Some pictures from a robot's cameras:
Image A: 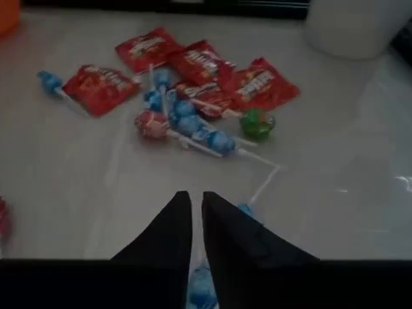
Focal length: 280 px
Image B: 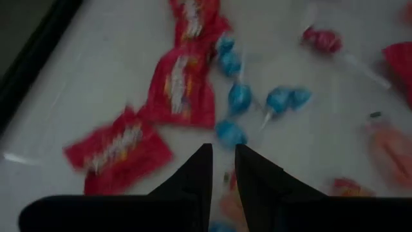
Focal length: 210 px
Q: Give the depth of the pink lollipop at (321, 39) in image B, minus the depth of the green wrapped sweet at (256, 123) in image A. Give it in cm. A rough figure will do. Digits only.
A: -6
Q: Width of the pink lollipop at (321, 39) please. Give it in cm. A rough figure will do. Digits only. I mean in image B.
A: 2
